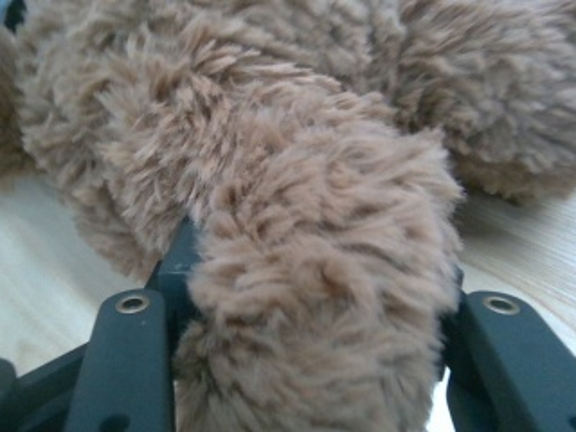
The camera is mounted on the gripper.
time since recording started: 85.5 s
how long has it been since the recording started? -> it's been 85.5 seconds since the recording started.
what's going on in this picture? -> a brown, fluffy stuffed toy is lying on a pale wood-grain surface, with part of it between the dark jaws of a gripper.
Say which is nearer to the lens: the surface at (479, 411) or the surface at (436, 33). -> surface at (479, 411)
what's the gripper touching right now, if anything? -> it has a furry brown part of a plush toy between its jaws.
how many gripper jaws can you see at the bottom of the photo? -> two jaws
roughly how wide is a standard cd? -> a standard cd is about 12 centimetres across.
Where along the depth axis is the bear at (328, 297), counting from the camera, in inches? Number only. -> 2.7
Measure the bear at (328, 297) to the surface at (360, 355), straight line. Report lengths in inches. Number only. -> 0.4
